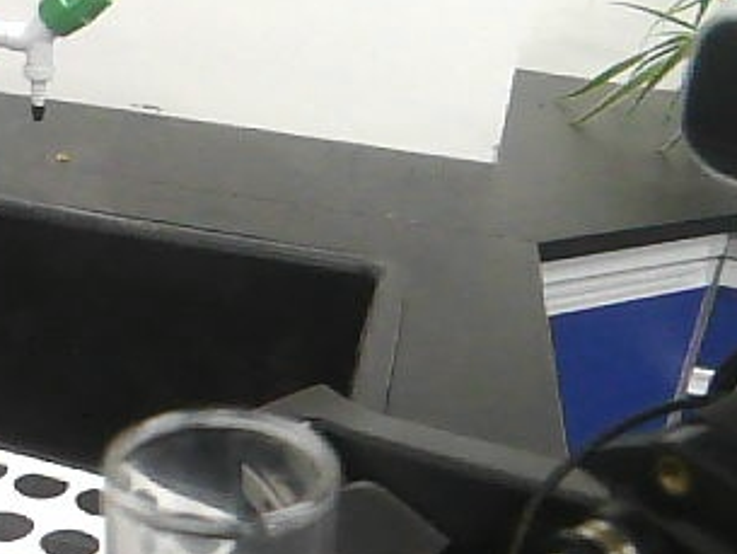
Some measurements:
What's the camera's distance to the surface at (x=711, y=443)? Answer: 198 mm
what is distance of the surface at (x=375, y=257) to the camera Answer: 1066 mm
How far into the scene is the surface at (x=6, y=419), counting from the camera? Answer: 1100 mm
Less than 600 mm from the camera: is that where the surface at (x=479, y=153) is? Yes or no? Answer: No
